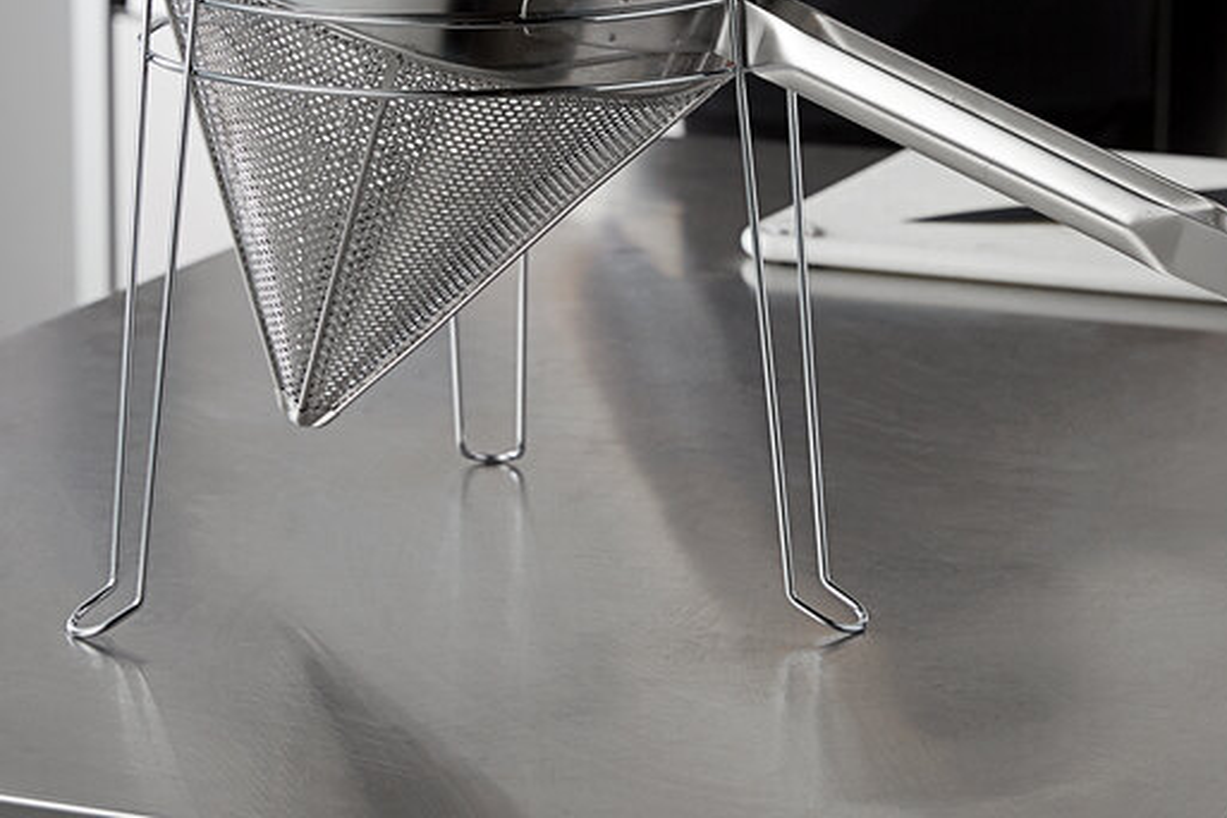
In this photo, of the strainer handle at (1017,156) and the wire stand foot at (137,544), the more distant one is the wire stand foot.
distance from the china cap strainer at (522,27) to the wire stand foot at (137,544) is roughly 0.30 m
